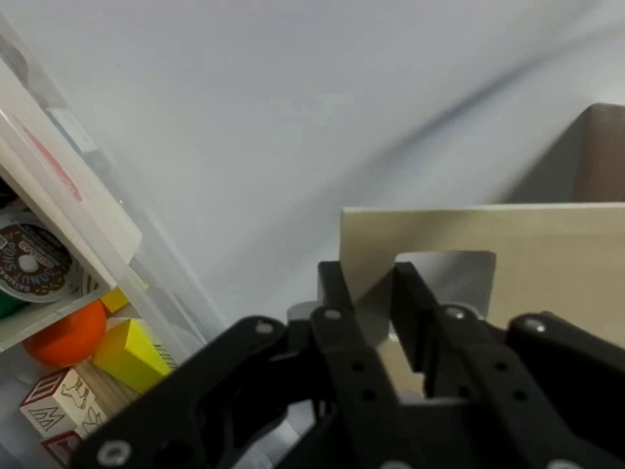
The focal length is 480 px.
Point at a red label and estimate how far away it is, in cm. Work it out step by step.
Pixel: (38, 145)
Endpoints: (27, 128), (82, 200)
Size in the image = sqrt((82 - 27)**2 + (200 - 128)**2) = 91 px
Physical size ~ 4.2 cm
Distance from the camera = focal length * physical size / size in the image = 480 * 4.2 / 91 = 22.2 cm
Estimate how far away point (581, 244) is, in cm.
16.2
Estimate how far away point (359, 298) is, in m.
0.172
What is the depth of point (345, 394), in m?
0.090
